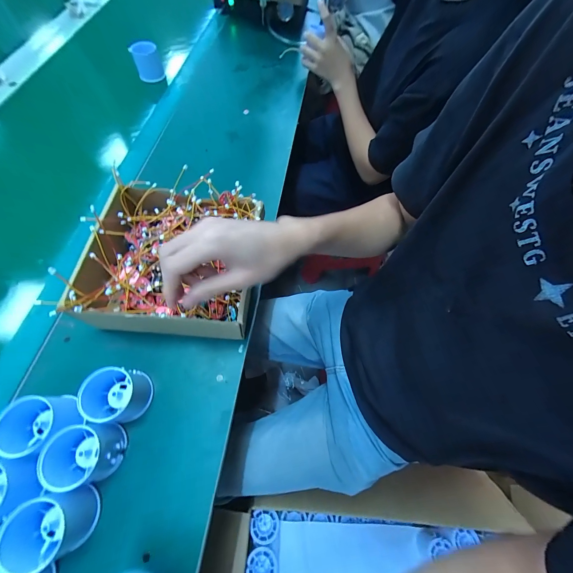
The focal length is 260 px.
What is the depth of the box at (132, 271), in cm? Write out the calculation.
Edge pixels: (58, 302), (250, 302)
Actual size ≈ 25.6 cm
Size in the image = 250 − 58 = 192 px
Distance from the camera = focal length × actual size ÷ size in the image = 260 × 25.6 ÷ 192 = 34.7 cm
